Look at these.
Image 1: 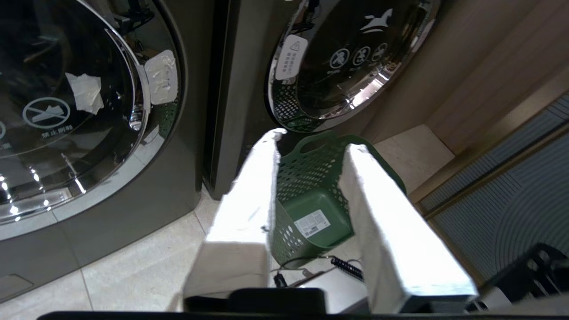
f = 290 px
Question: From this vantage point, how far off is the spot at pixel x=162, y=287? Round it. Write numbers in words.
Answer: eighty-two centimetres

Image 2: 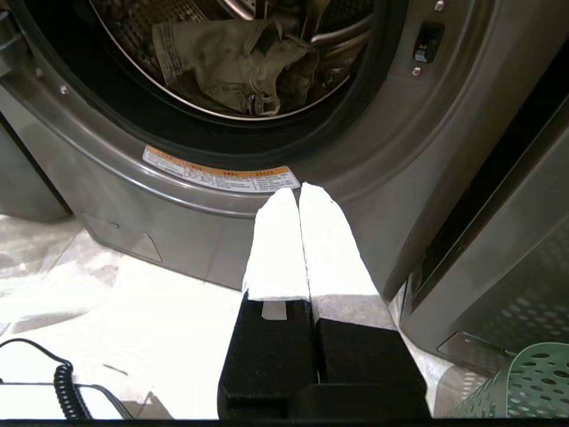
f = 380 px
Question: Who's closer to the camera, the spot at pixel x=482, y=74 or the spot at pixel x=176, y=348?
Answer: the spot at pixel x=482, y=74

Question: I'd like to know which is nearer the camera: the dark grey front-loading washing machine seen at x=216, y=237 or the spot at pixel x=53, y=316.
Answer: the dark grey front-loading washing machine seen at x=216, y=237

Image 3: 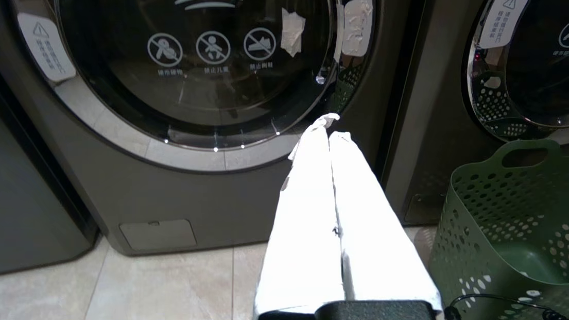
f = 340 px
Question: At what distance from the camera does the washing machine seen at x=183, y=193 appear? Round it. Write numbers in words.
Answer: seventy-four centimetres

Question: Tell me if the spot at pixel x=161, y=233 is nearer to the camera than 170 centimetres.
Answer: yep

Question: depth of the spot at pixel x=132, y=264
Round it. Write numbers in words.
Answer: eighty-seven centimetres

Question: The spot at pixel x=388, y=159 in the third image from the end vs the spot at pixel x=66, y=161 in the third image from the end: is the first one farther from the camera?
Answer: yep

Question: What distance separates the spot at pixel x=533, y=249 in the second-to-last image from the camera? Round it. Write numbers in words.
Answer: forty-four centimetres

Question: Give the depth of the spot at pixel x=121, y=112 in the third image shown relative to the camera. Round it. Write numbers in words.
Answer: fifty-nine centimetres

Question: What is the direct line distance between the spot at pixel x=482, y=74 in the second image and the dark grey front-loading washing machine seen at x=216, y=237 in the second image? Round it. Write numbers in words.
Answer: forty-five centimetres

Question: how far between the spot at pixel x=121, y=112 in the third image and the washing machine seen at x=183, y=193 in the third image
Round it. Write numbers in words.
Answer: twenty-two centimetres

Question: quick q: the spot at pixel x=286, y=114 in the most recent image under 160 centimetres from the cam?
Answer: yep

